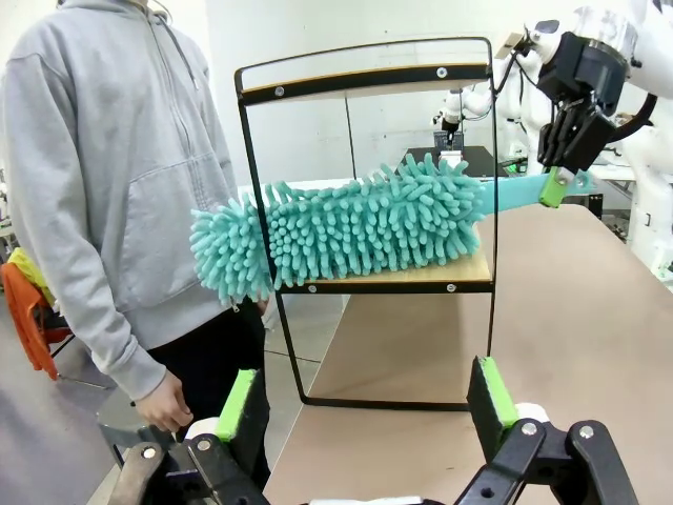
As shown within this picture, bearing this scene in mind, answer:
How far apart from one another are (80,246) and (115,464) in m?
1.282

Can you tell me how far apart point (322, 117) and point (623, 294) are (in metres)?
3.216

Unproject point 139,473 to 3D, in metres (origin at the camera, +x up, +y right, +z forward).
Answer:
(-0.057, -0.052, 0.079)

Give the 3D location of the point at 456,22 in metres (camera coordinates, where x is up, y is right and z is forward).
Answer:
(2.029, 1.024, 2.737)

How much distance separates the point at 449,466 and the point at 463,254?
0.680 ft

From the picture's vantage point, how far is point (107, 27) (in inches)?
17.12

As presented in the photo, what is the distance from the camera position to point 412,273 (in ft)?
1.115

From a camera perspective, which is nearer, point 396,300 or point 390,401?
point 390,401

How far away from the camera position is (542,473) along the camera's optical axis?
0.270 ft

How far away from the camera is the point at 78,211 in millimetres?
437

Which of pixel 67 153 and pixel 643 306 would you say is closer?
pixel 67 153

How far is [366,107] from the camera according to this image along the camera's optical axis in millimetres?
3345

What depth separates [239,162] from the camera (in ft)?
6.775

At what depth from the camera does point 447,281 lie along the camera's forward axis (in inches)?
12.62

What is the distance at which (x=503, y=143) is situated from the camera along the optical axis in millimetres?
2523

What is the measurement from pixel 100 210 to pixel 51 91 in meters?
0.195

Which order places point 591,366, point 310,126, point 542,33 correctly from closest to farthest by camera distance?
1. point 542,33
2. point 591,366
3. point 310,126

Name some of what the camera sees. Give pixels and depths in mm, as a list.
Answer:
- duster (347, 225): 335 mm
- grey hoodie (106, 189): 478 mm
